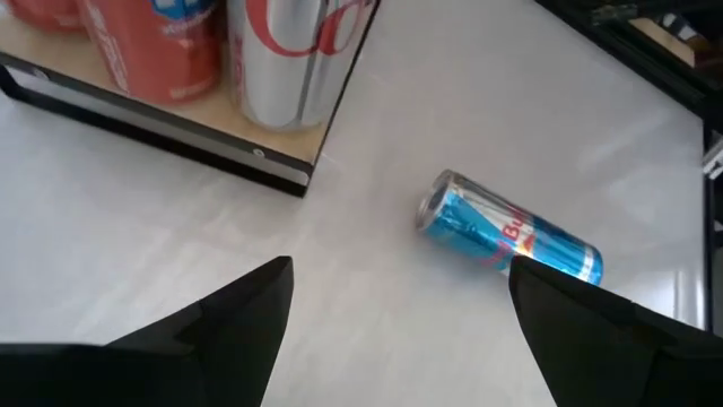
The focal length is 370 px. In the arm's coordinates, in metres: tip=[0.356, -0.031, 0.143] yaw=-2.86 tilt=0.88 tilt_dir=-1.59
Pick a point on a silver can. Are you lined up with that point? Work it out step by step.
Silver can: pixel (295, 37)
Going straight down, the gripper lands at: (303, 338)
Gap right in the picture ≈ -0.038 m
Gap up in the picture ≈ 0.110 m
Picture right, in the arm's axes = (cos(yaw), sin(yaw)) = (cos(-2.86), sin(-2.86)) = (-0.961, -0.278)
Picture up, in the arm's axes = (-sin(yaw), cos(yaw)) = (0.278, -0.961)
Move = gap right × picture right + gap up × picture up = -0.038 × (-0.961, -0.278) + 0.110 × (0.278, -0.961) = (0.067, -0.095) m
New position = tip + move = (0.356, -0.031) + (0.067, -0.095) = (0.423, -0.126) m
Distance to move = √(0.067² + (-0.095)²) = 0.116 m
Lined up (within 0.02 m)? 0.116 ≥ 0.02, so no
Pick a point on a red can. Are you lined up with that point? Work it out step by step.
Red can: pixel (154, 35)
Going straight down, the gripper lands at: (303, 338)
Gap right in the picture ≈ -0.101 m
Gap up in the picture ≈ 0.117 m
Picture right, in the arm's axes = (cos(yaw), sin(yaw)) = (cos(-2.86), sin(-2.86)) = (-0.961, -0.278)
Picture up, in the arm's axes = (-sin(yaw), cos(yaw)) = (0.278, -0.961)
Move = gap right × picture right + gap up × picture up = -0.101 × (-0.961, -0.278) + 0.117 × (0.278, -0.961) = (0.130, -0.084) m
New position = tip + move = (0.356, -0.031) + (0.130, -0.084) = (0.486, -0.115) m
Distance to move = √(0.130² + (-0.084)²) = 0.155 m
Lined up (within 0.02 m)? 0.155 ≥ 0.02, so no
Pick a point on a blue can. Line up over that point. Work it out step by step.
Blue can: pixel (470, 219)
Going straight down, the gripper lands at: (303, 338)
Gap right in the picture ≈ 0.099 m
Gap up in the picture ≈ 0.075 m
Picture right, in the arm's axes = (cos(yaw), sin(yaw)) = (cos(-2.86), sin(-2.86)) = (-0.961, -0.278)
Picture up, in the arm's axes = (-sin(yaw), cos(yaw)) = (0.278, -0.961)
Move = gap right × picture right + gap up × picture up = 0.099 × (-0.961, -0.278) + 0.075 × (0.278, -0.961) = (-0.074, -0.100) m
New position = tip + move = (0.356, -0.031) + (-0.074, -0.100) = (0.282, -0.131) m
Distance to move = √((-0.074)² + (-0.100)²) = 0.124 m
Lined up already (within 0.02 m)? 0.124 ≥ 0.02, so no
